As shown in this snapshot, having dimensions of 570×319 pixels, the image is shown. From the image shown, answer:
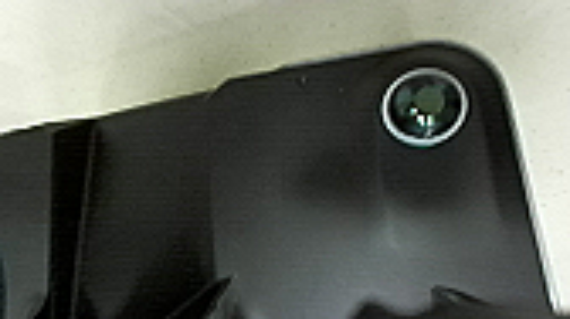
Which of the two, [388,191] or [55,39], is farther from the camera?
[55,39]

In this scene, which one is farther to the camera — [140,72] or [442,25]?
[140,72]

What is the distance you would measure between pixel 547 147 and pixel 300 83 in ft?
1.307

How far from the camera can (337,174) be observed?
230 millimetres

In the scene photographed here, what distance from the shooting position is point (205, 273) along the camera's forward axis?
0.287 m

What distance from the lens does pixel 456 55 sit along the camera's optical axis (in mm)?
213

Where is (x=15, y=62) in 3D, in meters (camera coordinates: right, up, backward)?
(-0.640, 0.229, -0.727)

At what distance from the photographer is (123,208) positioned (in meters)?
0.334

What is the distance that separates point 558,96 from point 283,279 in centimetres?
46.1

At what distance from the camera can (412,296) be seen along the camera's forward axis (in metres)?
0.212

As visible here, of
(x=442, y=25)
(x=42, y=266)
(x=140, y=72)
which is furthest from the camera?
(x=140, y=72)

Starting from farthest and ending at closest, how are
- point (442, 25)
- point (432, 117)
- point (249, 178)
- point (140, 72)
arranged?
point (140, 72), point (442, 25), point (249, 178), point (432, 117)

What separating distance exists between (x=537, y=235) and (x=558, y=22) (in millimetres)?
404

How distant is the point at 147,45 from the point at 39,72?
302 millimetres

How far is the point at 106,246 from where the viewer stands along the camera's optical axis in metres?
0.331

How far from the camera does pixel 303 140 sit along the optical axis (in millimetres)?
239

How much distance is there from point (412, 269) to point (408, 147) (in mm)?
85

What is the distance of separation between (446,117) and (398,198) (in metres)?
0.064

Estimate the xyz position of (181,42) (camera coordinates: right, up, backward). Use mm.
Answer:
(-201, 229, -601)

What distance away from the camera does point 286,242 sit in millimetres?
237

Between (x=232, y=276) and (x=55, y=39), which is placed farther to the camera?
(x=55, y=39)

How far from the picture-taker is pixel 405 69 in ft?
0.712

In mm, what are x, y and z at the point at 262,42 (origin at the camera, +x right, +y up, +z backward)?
(-39, 211, -554)
